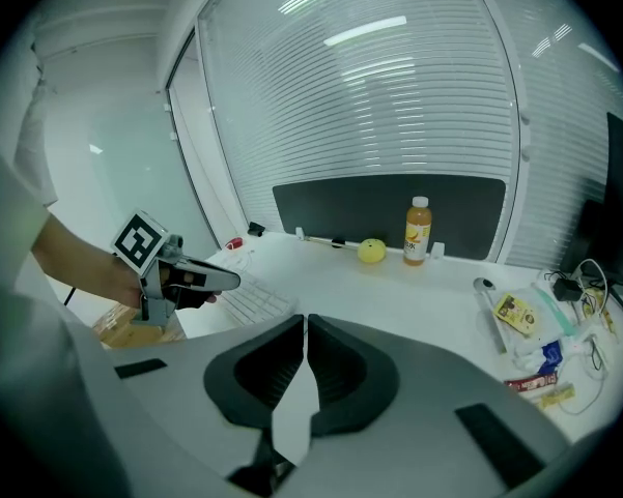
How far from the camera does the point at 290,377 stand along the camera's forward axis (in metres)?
0.089

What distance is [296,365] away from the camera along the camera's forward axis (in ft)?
0.314

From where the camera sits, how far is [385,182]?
39.4cm

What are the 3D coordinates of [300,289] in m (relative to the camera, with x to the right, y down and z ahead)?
(-0.032, 0.115, 0.439)

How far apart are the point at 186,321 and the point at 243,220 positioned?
0.711 metres

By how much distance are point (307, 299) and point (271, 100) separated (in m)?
0.710

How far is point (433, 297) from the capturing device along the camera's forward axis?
1.030 feet

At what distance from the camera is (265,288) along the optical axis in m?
0.418

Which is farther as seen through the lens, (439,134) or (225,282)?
(439,134)

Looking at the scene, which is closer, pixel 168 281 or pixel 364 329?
pixel 364 329

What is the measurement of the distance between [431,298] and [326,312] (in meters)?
0.257

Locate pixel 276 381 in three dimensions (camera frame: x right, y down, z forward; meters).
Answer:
(-0.020, 0.079, 0.076)

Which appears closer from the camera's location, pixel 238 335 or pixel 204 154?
pixel 238 335

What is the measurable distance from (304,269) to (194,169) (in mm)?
1836

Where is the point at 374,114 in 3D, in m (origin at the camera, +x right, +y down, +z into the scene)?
(0.173, -0.363, 0.327)

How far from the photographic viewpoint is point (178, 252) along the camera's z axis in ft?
0.659

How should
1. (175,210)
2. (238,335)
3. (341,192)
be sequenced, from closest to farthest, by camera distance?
(238,335), (341,192), (175,210)

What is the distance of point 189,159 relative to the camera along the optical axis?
1.292m

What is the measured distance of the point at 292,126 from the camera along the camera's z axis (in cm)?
46.9

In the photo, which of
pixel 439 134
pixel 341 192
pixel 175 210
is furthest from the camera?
pixel 175 210

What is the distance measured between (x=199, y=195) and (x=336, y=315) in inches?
73.60

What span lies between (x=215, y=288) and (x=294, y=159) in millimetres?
520

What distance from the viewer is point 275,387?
0.248 ft
